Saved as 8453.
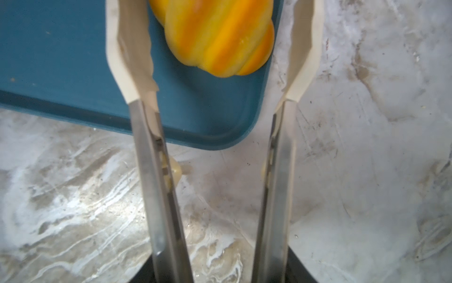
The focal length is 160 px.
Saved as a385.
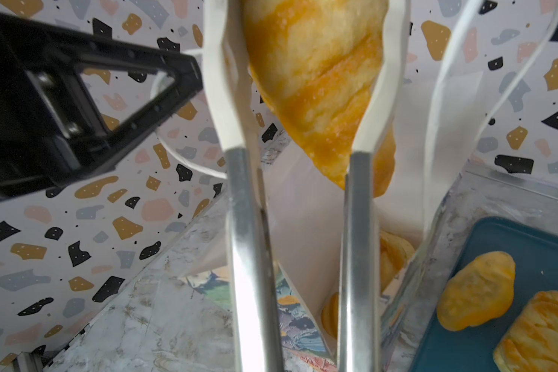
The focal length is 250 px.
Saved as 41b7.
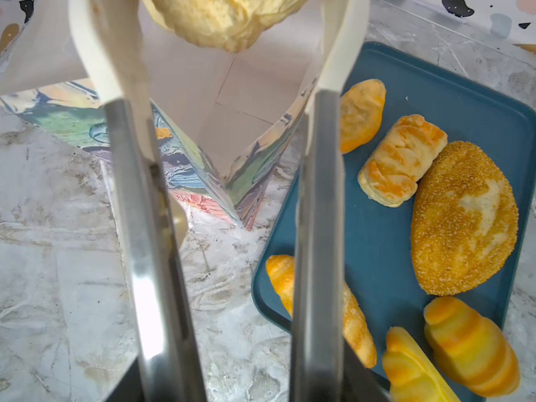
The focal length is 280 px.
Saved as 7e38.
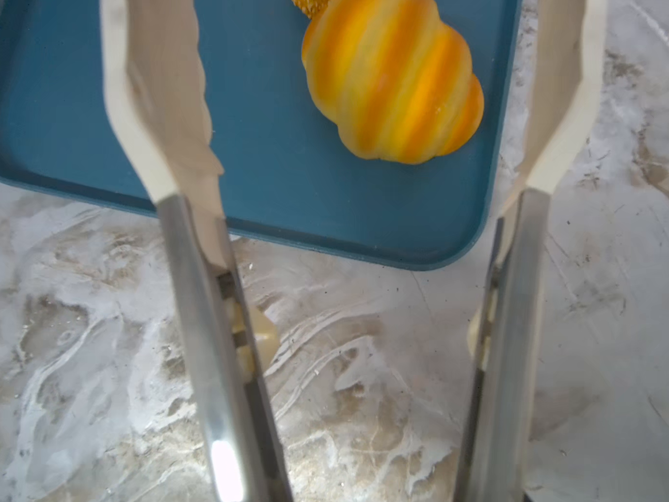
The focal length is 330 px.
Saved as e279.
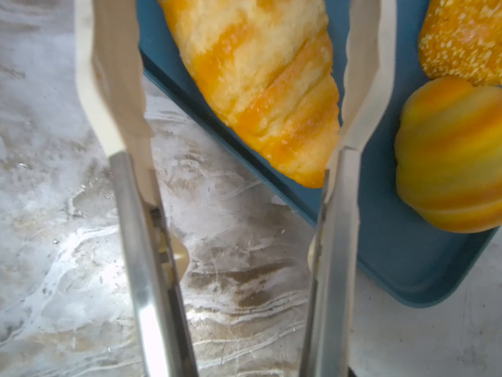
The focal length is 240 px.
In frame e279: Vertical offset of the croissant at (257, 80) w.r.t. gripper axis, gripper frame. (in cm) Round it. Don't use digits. Nine centimetres up
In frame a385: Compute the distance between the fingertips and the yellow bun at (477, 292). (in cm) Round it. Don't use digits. Twenty-nine centimetres
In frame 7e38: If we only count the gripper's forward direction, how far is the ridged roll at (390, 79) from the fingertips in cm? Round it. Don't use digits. Nine centimetres
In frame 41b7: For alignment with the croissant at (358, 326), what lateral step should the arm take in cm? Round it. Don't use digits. Twelve centimetres right
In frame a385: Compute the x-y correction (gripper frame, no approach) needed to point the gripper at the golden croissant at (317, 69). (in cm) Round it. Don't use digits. Zero centimetres right, then nine centimetres up
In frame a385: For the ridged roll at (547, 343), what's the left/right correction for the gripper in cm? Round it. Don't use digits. Twenty-four centimetres right
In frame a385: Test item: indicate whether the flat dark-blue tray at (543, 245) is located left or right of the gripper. Right
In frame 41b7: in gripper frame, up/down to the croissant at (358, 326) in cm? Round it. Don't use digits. Eighteen centimetres down
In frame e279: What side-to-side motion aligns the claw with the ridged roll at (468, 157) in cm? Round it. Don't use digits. Eleven centimetres right
